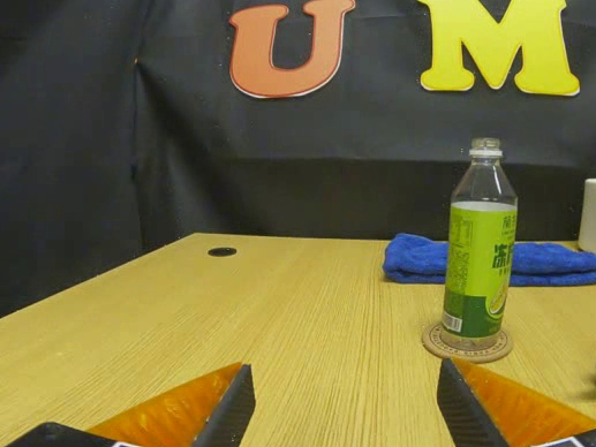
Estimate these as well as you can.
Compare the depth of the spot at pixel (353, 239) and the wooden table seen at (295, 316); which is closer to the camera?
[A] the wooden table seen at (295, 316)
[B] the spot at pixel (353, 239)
[A]
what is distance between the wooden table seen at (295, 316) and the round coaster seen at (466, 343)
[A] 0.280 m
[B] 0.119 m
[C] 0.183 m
[C]
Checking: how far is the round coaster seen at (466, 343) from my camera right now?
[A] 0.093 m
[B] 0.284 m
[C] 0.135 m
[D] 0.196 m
[B]
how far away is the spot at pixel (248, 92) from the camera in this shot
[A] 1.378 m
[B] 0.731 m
[B]
